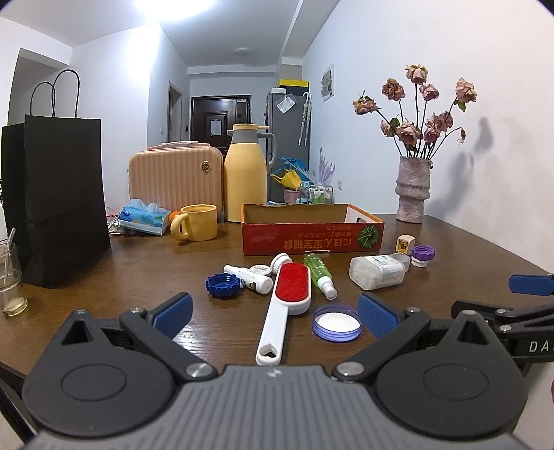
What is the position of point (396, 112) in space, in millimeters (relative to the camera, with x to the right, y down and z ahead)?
(682, -674, 1244)

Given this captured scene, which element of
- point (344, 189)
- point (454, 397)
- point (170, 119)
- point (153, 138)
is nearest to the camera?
point (454, 397)

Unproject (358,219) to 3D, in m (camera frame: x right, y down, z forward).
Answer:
(0.237, -0.032, 0.717)

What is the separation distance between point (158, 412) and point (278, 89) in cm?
355.5

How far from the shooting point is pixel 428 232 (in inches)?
29.61

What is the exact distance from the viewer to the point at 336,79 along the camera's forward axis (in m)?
2.125

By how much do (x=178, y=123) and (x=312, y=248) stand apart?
4241mm

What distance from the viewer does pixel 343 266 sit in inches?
19.93

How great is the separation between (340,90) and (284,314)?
230.1 cm

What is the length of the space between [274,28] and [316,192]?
7.975 feet

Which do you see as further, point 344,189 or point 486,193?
point 344,189

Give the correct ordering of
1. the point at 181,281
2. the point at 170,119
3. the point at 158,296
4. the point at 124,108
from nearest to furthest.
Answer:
the point at 158,296
the point at 181,281
the point at 124,108
the point at 170,119

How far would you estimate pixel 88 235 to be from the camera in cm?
48.5

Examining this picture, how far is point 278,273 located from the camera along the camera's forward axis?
414mm

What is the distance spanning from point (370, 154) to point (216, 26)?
2763 mm

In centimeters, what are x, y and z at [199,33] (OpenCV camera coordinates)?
(-105.6, -274.7, 271.3)

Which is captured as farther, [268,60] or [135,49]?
[268,60]

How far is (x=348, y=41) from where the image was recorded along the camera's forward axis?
5.626ft

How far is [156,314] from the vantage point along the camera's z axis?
3.96 inches

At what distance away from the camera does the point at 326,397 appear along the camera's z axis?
0.049m

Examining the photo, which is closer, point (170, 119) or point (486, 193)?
point (486, 193)

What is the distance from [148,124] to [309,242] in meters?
2.844

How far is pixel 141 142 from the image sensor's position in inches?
101.15
